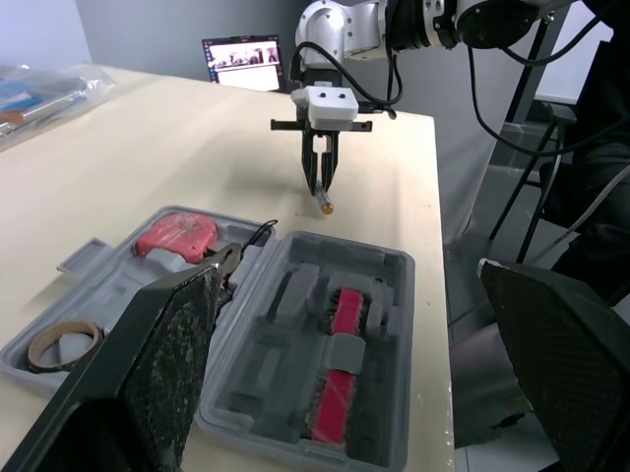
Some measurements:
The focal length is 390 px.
Prompt: What's the camera depth reading for pixel <191, 408>?
Response: ~7.7 centimetres

Prompt: Which is at a greater distance from the camera, pixel <232, 279> or pixel <301, 411>?
Response: pixel <232, 279>

Prompt: Which is at less depth: pixel <238, 228> or pixel <551, 379>?
Response: pixel <551, 379>

Prompt: what's the real distance pixel <232, 279> to pixel <238, 228>
Response: ~7.2 centimetres

Prompt: I need to know if pixel <280, 259> is closer than 10 centimetres to the camera.
Response: no

Prompt: Find the depth of pixel <339, 300>.
Response: ~28.3 centimetres

